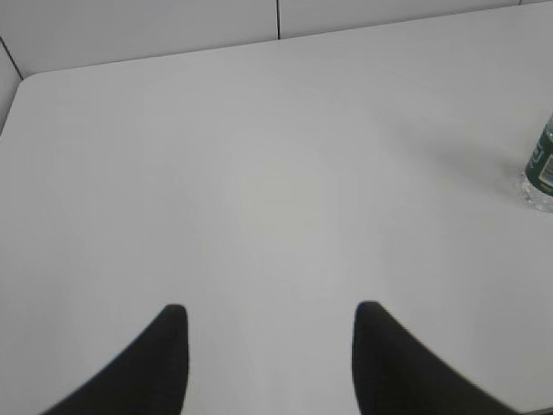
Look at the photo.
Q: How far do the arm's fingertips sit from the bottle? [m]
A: Approx. 0.412 metres.
